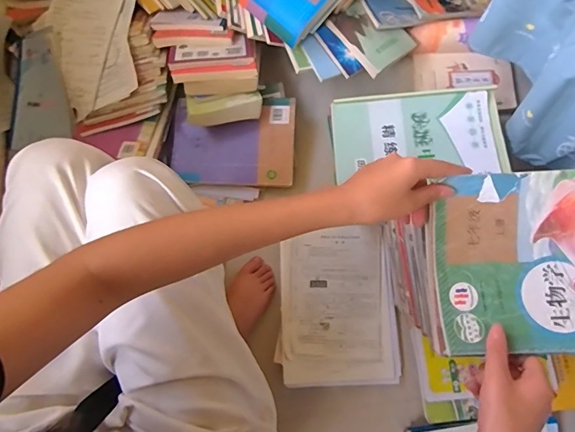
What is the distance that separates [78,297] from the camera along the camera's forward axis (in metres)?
0.312

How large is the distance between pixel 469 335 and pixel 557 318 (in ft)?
0.309

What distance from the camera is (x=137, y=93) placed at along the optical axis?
0.849m

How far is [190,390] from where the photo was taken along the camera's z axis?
1.504 ft

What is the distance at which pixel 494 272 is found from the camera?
417mm

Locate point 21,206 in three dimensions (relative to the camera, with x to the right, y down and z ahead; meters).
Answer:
(-0.307, -0.011, 0.485)

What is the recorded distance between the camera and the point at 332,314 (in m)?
0.786

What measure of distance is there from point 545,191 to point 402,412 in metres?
0.535

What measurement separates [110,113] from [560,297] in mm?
845

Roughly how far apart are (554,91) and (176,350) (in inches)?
25.33

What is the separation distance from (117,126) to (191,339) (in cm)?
57.7

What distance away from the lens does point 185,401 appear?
0.450 metres

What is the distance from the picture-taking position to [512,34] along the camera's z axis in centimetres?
71.1

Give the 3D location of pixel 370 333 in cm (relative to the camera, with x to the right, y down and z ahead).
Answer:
(16.0, 22.3, 77.1)

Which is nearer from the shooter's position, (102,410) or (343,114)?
(102,410)

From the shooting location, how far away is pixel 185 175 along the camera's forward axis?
871 millimetres

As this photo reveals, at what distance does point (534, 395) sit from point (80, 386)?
1.567 ft

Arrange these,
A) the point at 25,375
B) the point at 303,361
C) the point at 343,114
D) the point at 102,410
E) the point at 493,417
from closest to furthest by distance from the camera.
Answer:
the point at 25,375 → the point at 493,417 → the point at 102,410 → the point at 303,361 → the point at 343,114

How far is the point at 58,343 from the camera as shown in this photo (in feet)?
1.012

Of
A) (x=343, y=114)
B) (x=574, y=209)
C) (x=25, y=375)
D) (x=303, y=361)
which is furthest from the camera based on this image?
(x=343, y=114)

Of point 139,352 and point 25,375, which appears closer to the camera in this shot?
point 25,375

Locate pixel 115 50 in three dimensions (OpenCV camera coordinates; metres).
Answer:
(-0.354, -0.340, 0.854)

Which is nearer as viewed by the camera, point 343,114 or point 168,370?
point 168,370
